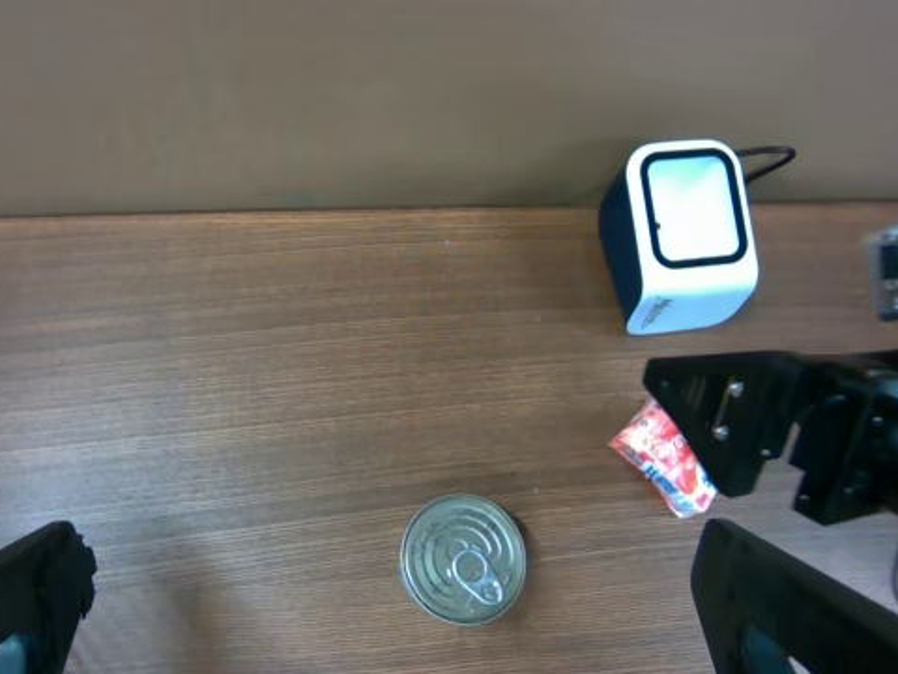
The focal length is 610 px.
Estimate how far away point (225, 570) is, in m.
0.38
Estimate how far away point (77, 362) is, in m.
0.43
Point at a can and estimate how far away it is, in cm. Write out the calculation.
Location: (463, 564)
Edge pixels: (463, 495), (463, 624)
Span in pixels = 624 - 495 = 129 px
Physical span ~ 7.3 cm
Depth = focal length * physical span / span in pixels = 610 * 7.3 / 129 = 34.5 cm
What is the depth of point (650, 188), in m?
0.42
